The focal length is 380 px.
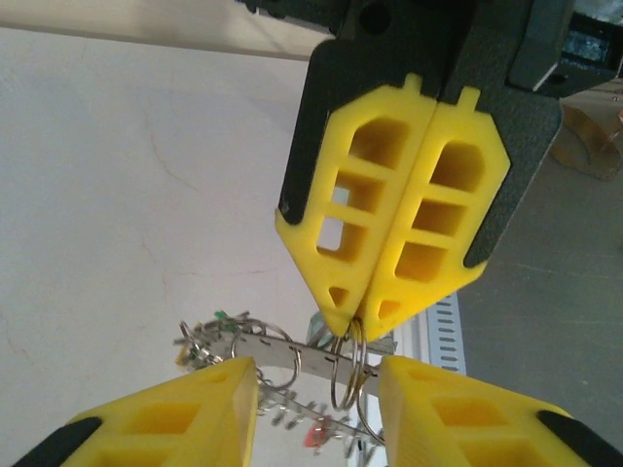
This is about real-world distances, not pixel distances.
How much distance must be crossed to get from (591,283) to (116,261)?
1.963 ft

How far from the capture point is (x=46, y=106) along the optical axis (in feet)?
1.948

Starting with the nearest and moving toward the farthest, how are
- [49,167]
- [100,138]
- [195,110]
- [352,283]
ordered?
[352,283] < [49,167] < [100,138] < [195,110]

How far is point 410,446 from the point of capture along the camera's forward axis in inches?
2.56

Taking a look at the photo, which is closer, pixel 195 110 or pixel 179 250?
pixel 179 250

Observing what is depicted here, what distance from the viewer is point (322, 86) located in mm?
73

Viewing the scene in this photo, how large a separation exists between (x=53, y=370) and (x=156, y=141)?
33.2cm

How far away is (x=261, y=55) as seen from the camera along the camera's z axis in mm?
705

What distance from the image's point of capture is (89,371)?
39.6 cm

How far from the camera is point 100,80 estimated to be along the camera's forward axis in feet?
2.079

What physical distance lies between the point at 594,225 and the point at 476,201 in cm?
58.1

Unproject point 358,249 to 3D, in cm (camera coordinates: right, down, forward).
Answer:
(1.1, 0.4, 8.9)

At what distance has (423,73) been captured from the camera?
0.241ft

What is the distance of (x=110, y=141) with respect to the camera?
56.3 centimetres

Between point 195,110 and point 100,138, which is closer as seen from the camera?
point 100,138

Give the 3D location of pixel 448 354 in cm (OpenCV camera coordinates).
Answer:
(15.3, 13.7, 42.8)

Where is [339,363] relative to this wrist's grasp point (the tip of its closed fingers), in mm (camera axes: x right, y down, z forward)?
(6, 2, 16)

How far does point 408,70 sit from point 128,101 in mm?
647

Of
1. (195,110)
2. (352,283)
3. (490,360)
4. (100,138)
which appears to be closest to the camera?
(352,283)

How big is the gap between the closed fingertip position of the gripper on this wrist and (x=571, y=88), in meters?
0.103

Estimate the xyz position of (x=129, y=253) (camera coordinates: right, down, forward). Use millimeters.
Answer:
(-225, 25, 470)

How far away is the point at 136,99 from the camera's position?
0.614m

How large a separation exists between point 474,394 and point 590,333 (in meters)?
0.493

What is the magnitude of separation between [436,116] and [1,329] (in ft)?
1.678

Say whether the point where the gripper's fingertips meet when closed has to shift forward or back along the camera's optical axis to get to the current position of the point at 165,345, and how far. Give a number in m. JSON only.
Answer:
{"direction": "forward", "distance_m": 0.321}

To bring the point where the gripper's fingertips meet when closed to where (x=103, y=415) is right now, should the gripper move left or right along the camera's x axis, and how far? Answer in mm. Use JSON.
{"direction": "left", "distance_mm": 37}
